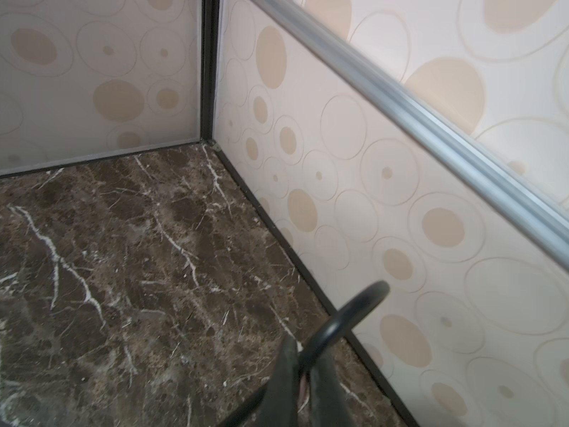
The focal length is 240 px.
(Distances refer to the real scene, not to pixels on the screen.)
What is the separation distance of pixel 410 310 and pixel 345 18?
46.8 cm

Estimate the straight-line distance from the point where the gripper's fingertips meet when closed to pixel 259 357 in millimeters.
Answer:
426

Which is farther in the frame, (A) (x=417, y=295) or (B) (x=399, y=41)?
(A) (x=417, y=295)

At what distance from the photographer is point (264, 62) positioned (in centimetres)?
52.2

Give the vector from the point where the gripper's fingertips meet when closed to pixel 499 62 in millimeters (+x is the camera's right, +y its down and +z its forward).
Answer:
(219, -199, 139)

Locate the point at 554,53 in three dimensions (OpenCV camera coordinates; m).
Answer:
(0.253, -0.140, 0.202)

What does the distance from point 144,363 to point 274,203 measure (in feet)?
1.349

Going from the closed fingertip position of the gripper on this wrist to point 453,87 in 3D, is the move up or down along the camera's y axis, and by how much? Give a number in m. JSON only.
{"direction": "up", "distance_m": 0.192}

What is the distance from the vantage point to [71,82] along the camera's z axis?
21.58 inches

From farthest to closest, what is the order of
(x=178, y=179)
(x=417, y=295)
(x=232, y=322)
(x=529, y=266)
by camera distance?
1. (x=178, y=179)
2. (x=232, y=322)
3. (x=417, y=295)
4. (x=529, y=266)

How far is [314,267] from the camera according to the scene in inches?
24.05

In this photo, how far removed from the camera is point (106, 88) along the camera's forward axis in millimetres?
590

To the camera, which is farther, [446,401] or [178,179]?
[178,179]

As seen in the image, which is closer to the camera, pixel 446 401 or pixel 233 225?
pixel 446 401

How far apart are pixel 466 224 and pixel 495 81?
0.164m

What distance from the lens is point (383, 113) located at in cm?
35.0

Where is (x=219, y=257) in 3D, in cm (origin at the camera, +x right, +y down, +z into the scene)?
(-14.7, 9.4, 56.1)

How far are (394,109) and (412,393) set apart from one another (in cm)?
52.4

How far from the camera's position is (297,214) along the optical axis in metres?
0.602

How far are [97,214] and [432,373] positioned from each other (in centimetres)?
73.9

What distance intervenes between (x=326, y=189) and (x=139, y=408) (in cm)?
46.3

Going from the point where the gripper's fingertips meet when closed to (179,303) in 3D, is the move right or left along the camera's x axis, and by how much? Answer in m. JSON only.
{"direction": "left", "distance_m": 0.210}

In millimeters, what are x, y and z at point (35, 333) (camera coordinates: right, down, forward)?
(-388, 175, 406)

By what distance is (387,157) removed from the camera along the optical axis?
0.368 m

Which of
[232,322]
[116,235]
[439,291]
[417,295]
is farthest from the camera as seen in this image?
[116,235]

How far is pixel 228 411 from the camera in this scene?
1.333 feet

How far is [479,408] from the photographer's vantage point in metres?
0.372
